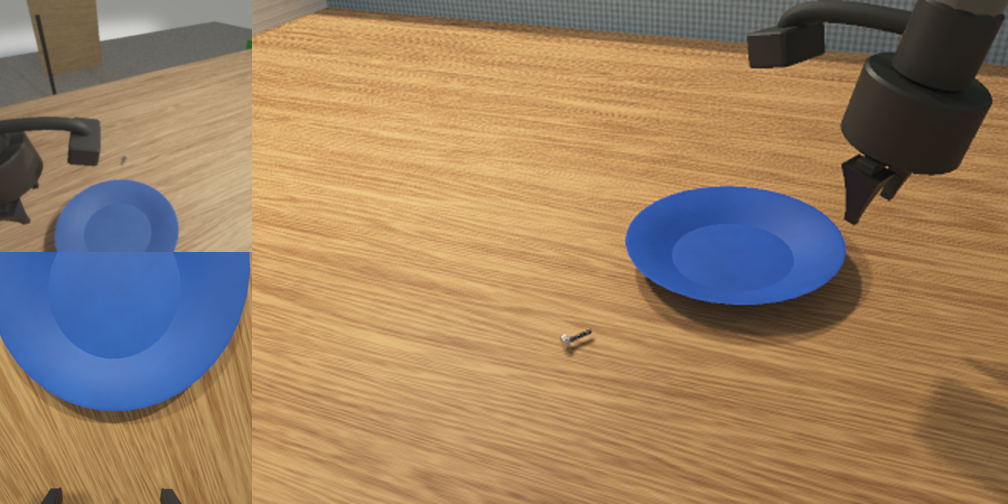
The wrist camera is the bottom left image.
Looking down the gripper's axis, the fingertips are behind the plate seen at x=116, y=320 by 0.10 meters.
